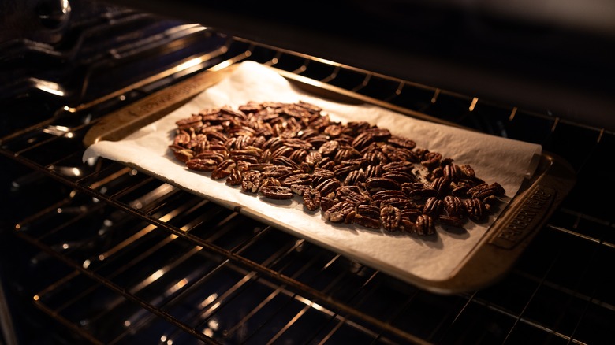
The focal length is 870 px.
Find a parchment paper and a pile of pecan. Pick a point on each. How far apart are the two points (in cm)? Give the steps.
Parchment paper: pixel (313, 225), depth ≈ 69.6 cm
Pile of pecan: pixel (334, 167), depth ≈ 76.6 cm
Gap across the image ≈ 5.1 cm
Depth gap = 76.6 − 69.6 = 7.0 cm
Distance = √(gap across the image² + depth gap²) = √(5.1² + 7.0²) = 8.7 cm
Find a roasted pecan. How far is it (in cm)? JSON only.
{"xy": [400, 176], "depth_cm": 74.2}
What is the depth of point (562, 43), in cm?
43.0
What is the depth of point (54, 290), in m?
0.896
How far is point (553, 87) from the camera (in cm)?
44.0
